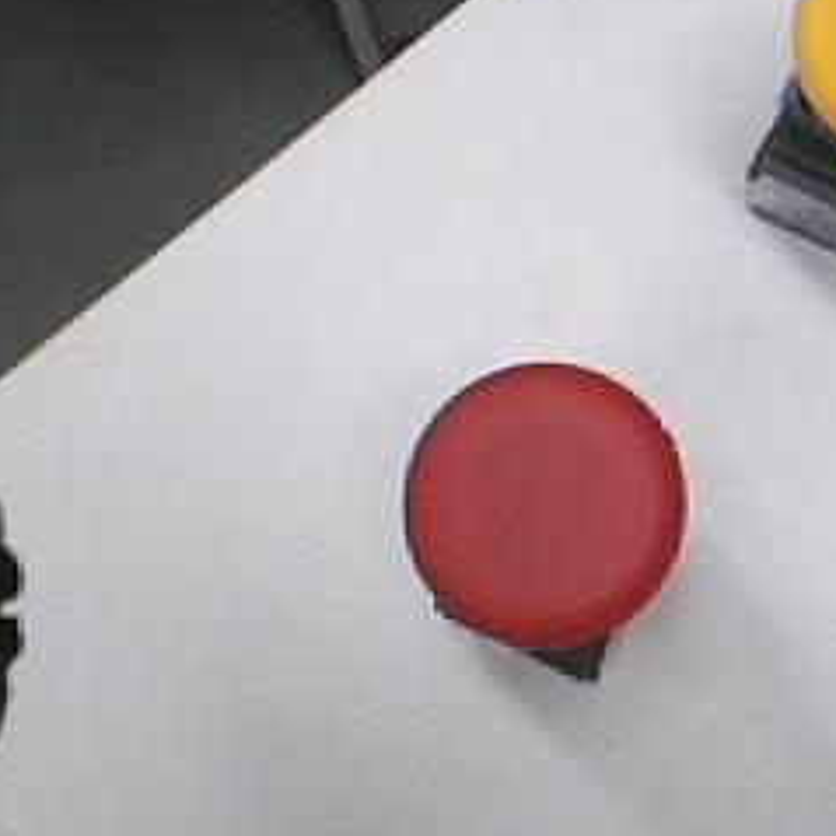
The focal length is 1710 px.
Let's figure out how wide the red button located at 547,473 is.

Edge to edge, the red button located at 547,473 spans 3.7 cm.

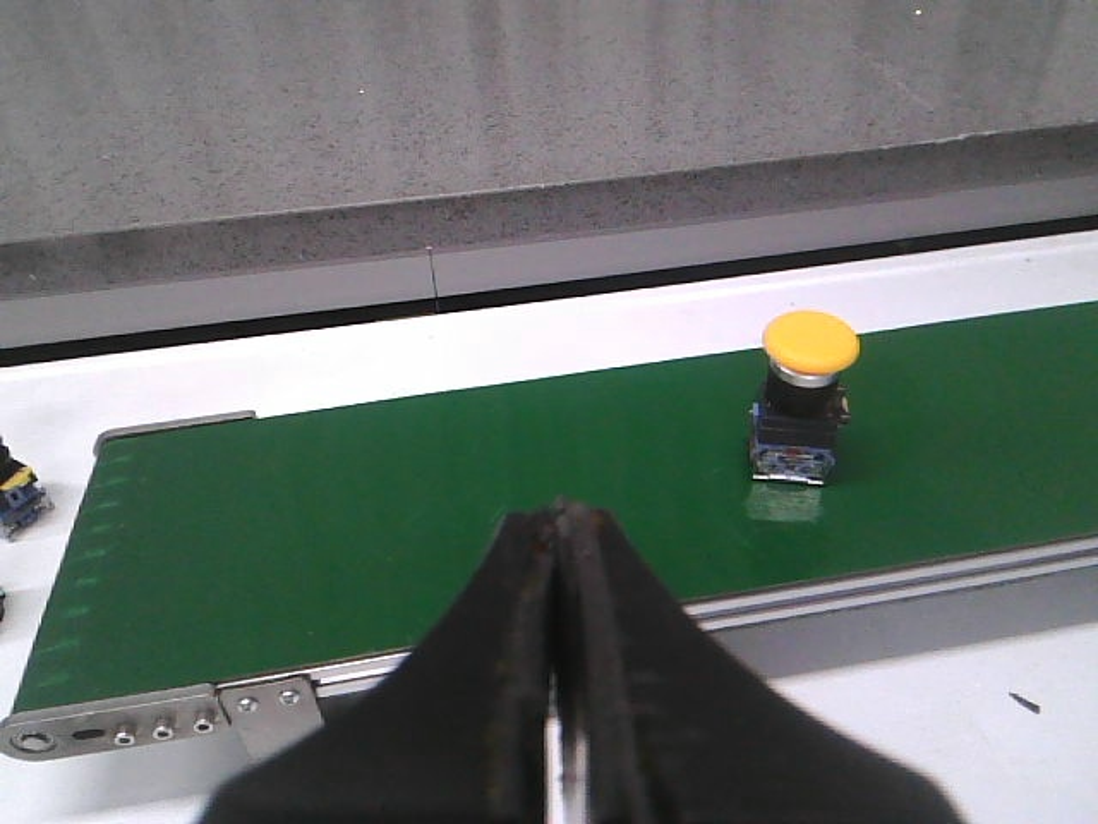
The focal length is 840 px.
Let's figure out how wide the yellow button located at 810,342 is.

Edge to edge, the yellow button located at 810,342 spans 3.8 cm.

